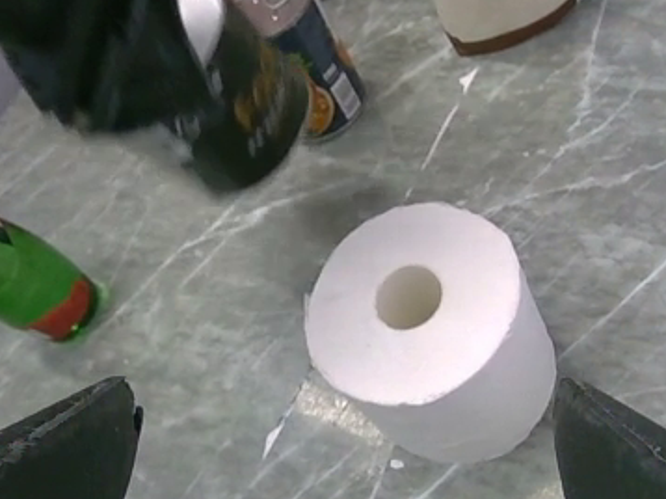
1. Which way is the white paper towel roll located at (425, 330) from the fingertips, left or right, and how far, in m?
right by 0.031m
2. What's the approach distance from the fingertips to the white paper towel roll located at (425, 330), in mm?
133mm
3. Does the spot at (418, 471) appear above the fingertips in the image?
nope
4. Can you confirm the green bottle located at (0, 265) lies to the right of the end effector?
nope
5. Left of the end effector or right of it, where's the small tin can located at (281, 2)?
left
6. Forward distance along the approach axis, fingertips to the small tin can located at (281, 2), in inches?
15.6in
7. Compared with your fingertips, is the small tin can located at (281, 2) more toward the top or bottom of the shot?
top
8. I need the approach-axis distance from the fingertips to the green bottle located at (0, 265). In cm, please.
26.2cm
